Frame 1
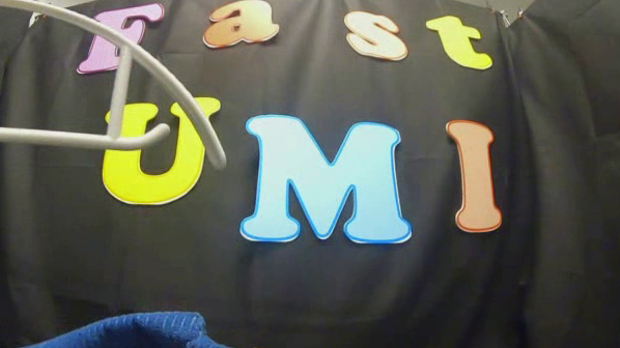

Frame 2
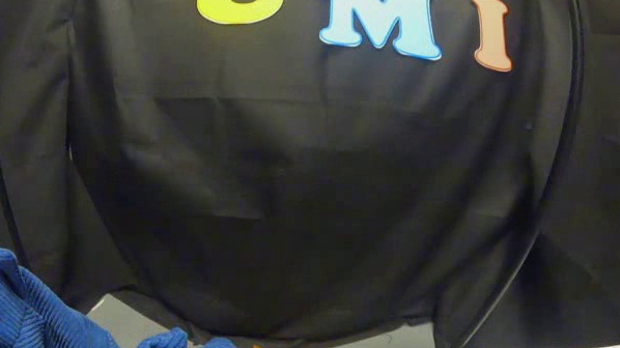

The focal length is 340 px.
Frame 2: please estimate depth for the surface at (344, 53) 840 mm
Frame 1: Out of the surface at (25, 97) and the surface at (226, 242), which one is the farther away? The surface at (25, 97)
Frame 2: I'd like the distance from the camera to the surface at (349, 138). 883 mm
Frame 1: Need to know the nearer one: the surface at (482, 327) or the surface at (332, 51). The surface at (482, 327)
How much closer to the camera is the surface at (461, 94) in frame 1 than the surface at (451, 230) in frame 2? 245 mm
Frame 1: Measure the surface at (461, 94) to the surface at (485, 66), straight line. 206 mm
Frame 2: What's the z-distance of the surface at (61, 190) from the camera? 888 mm
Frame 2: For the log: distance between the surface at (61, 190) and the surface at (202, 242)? 539 mm
